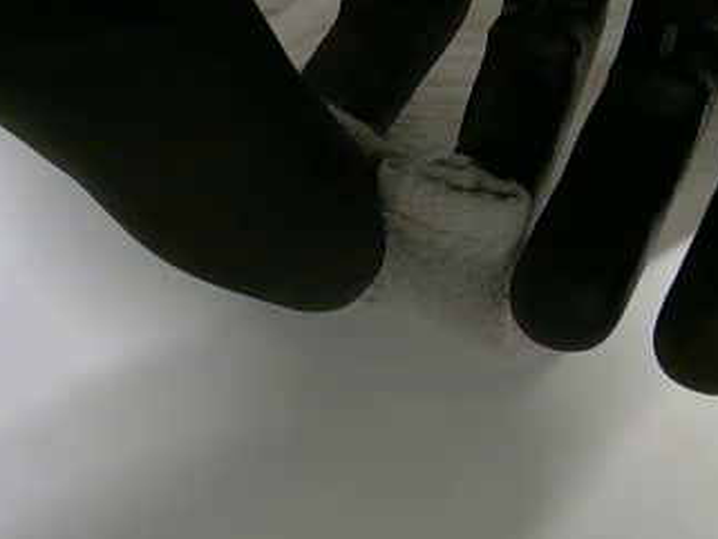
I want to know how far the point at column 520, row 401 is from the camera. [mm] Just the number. 223
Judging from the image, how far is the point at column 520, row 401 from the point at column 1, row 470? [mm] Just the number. 121
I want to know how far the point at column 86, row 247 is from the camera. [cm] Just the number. 20.5
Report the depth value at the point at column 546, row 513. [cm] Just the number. 20.9
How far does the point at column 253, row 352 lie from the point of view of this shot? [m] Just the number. 0.205
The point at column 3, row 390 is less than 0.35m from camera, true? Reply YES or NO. YES
